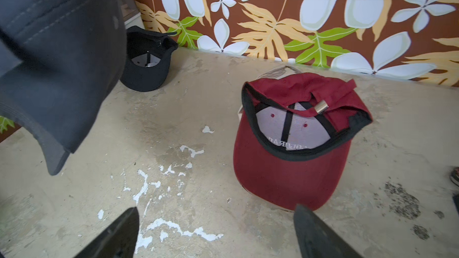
Would the red cap located at (288, 179) remain out ahead of the end effector after it moves 10 inches forward?
no
Test item: indicate whether the red cap located at (288, 179) is located left or right of the gripper.
Pretty sure it's right.
